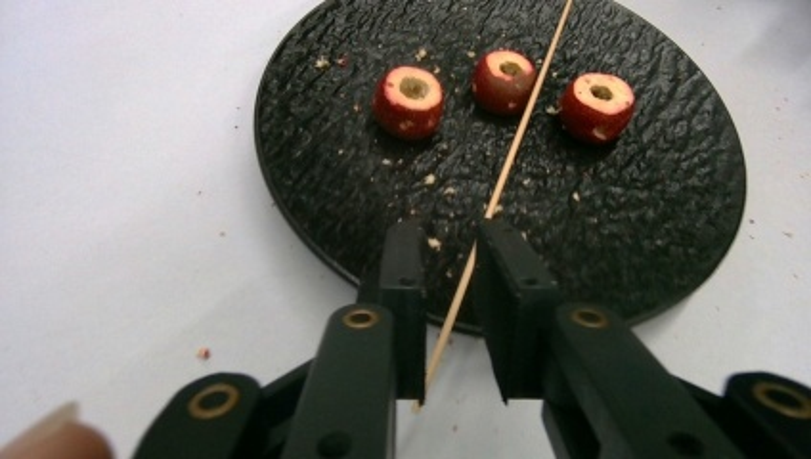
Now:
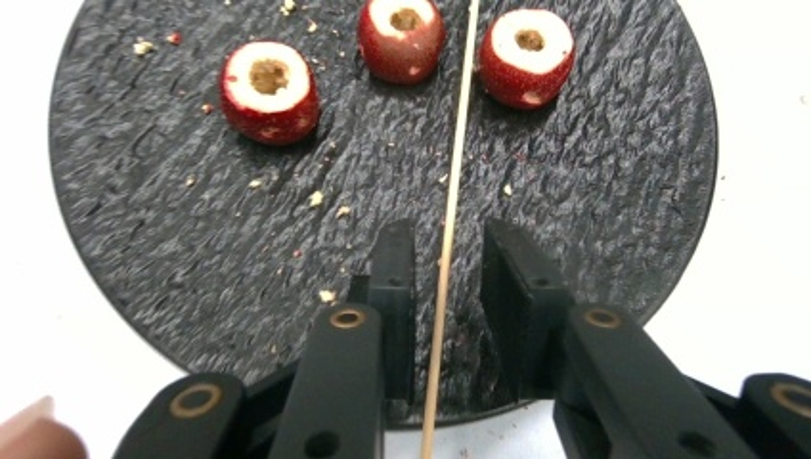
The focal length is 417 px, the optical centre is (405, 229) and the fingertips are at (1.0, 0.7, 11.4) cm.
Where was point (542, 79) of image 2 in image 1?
[609, 118]
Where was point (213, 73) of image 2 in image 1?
[363, 87]
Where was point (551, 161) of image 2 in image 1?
[611, 182]
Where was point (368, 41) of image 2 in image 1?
[482, 79]
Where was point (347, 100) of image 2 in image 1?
[457, 120]
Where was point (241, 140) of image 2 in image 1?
[379, 132]
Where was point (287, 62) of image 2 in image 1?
[427, 81]
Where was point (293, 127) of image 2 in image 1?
[424, 125]
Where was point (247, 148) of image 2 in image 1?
[383, 138]
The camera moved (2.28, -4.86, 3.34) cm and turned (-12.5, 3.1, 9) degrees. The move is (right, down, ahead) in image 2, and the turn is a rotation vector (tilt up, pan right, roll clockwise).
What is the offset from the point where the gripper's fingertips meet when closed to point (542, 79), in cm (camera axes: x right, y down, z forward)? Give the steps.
Match in image 1: (609, 118)
Lens distortion: small
Corrected for the turn = (609, 118) rotated by (12.5, -3.1, -9) degrees = (571, -15)
Disparity in y = -15 - 79 = -94 px
Pixels from centre = -15 - 229 = -244 px
Depth = (focal length · move down - pixels from centre · move ahead) / disparity = (417 · (-4.86) - (-244) · 3.34) / (-94) = (-2026.62 - (-814.96)) / (-94) = -1211.66 / (-94) = 12.9 cm
Right of the camera = (x - centre x) · depth / focal length = (542 - 405) · 12.9 / 417 = 4.2 cm
Down from the camera = (y - centre y) · depth / focal length = (79 - 229) · 12.9 / 417 = -4.6 cm
Offset = (right, down, depth) - fingertips = (4.2, -4.6, 12.9) - (1.0, 0.7, 11.4) = (3.2, -5.3, 1.5) cm
Between the fingers? no
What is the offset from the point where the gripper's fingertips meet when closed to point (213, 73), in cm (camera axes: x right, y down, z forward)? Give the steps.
Match in image 1: (363, 87)
Lens distortion: small
Corrected for the turn = (363, 87) rotated by (12.5, -3.1, -9) degrees = (302, -14)
Disparity in x = 302 - 213 = 89 px
Pixels from centre = 302 - 405 = -103 px
Depth = (focal length · move right - pixels from centre · move ahead) / disparity = (417 · 2.28 - (-103) · 3.34) / 89 = (950.76 - (-344.02)) / 89 = 1294.78 / 89 = 14.5 cm
Right of the camera = (x - centre x) · depth / focal length = (213 - 405) · 14.5 / 417 = -6.7 cm
Down from the camera = (y - centre y) · depth / focal length = (73 - 229) · 14.5 / 417 = -5.4 cm
Offset = (right, down, depth) - fingertips = (-6.7, -5.4, 14.5) - (1.0, 0.7, 11.4) = (-7.7, -6.1, 3.1) cm
Between the fingers? no
